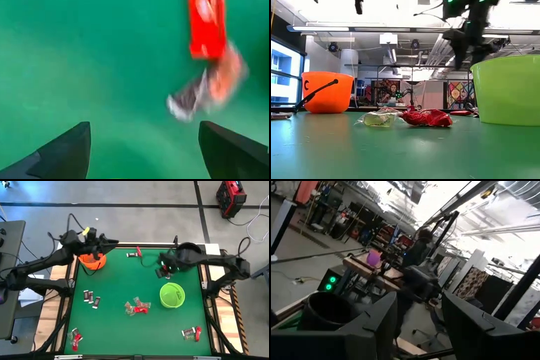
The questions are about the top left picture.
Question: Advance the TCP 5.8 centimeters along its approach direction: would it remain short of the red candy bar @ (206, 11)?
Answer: Yes.

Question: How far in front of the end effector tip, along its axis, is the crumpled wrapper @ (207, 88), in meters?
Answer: 0.127 meters or so.

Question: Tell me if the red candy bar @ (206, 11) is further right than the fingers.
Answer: Yes.

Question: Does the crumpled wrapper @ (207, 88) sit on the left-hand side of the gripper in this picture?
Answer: No.

